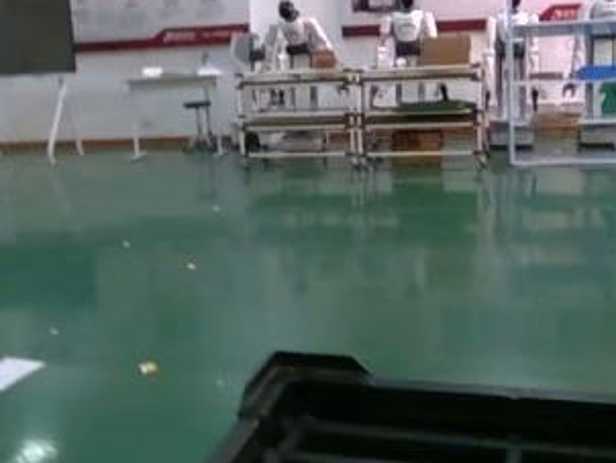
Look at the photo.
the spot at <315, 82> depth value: 6.86 m
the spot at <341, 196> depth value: 5.60 m
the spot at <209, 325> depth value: 3.24 m
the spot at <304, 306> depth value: 3.40 m
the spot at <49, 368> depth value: 2.85 m
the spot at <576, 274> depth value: 3.72 m
